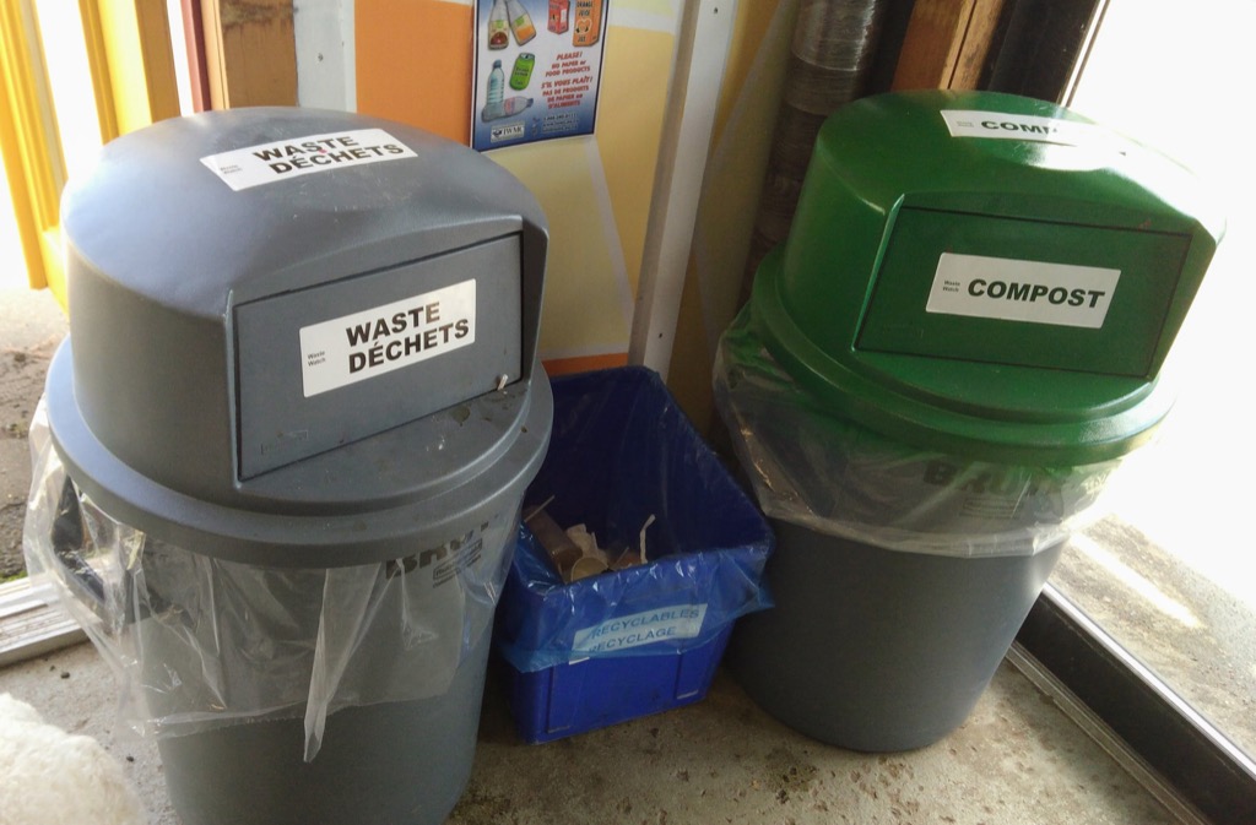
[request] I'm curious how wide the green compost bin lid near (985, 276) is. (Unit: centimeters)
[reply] 54.8 cm
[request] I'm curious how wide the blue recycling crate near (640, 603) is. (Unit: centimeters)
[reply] 38.3 cm
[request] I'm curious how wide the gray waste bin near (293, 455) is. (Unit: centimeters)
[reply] 56.7 cm
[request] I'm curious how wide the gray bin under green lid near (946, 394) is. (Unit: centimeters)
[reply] 53.9 cm
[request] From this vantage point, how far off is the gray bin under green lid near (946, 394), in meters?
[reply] 1.820 m
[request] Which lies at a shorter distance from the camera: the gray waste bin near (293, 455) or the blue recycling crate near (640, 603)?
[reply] the gray waste bin
